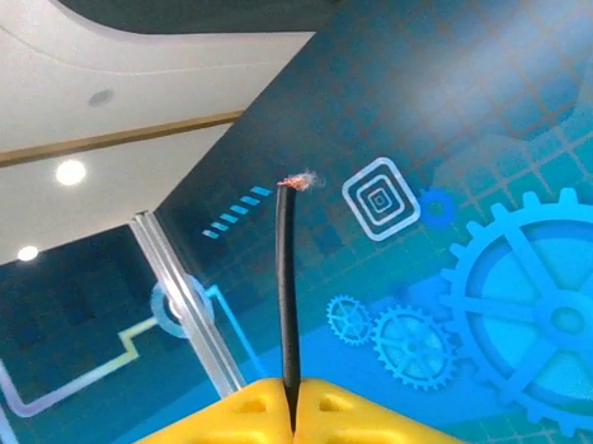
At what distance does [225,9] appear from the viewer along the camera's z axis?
2505 mm

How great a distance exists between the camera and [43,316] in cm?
80.2

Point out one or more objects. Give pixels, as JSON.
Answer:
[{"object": "black cable", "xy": [286, 282]}]

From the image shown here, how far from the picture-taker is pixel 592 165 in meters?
0.479

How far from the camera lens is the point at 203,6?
2384 millimetres

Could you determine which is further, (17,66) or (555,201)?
(17,66)

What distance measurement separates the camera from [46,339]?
0.790 metres

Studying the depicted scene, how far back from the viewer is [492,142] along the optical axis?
534mm

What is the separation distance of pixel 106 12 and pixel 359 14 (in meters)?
1.809

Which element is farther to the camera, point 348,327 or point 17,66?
point 17,66

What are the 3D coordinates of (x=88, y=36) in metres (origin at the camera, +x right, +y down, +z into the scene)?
(-0.887, -0.791, 2.088)

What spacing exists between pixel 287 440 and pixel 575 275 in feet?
1.753

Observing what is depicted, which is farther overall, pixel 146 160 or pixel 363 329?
pixel 146 160

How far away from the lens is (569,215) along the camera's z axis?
0.505 m

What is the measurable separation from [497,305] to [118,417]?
2.016 feet

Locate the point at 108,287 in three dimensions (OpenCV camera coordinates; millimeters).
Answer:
(-340, 118, 889)

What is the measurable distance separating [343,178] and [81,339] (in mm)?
517

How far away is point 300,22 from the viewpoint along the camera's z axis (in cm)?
305.2
